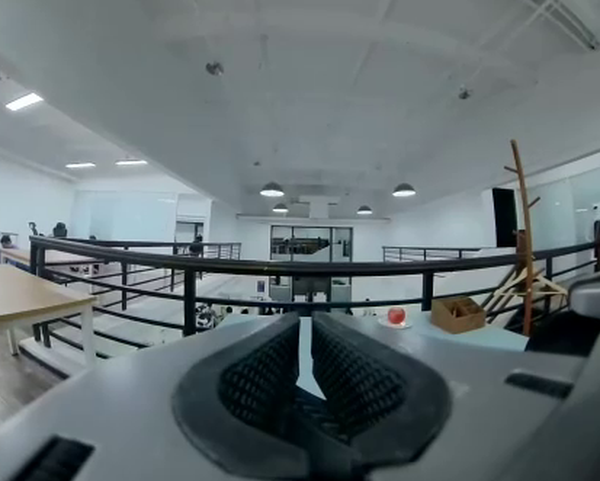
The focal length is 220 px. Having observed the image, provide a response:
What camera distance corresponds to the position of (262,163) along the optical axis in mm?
6302

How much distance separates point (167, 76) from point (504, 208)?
24.214 ft

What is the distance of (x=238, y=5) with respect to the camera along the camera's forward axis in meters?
1.61

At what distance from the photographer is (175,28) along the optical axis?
1808 mm

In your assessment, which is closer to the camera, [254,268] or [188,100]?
[254,268]

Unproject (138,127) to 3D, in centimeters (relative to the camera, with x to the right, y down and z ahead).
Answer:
(-215.7, -142.3, 227.7)

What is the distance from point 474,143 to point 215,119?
18.932 ft

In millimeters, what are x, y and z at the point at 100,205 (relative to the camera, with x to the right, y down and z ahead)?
(-5962, -829, 5228)

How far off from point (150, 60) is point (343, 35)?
102.14 inches

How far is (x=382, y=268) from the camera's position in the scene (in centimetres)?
125.8

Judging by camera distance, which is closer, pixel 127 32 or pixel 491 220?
pixel 127 32

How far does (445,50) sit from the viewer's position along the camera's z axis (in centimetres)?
200.9

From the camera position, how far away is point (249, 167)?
257.64 inches

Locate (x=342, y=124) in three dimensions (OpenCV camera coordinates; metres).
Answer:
(0.935, -2.541, 4.343)

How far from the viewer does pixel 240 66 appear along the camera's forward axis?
272.1cm

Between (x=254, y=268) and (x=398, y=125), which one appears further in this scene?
(x=398, y=125)

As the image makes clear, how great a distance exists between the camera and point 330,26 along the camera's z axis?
1.94m

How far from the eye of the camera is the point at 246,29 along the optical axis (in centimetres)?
198.9

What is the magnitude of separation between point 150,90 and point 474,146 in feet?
20.00

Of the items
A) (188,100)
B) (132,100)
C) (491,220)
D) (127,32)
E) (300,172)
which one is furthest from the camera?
(300,172)

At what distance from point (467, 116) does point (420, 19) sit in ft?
9.19

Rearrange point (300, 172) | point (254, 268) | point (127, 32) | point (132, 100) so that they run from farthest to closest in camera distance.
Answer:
point (300, 172) → point (132, 100) → point (127, 32) → point (254, 268)

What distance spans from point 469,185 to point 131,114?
6309mm
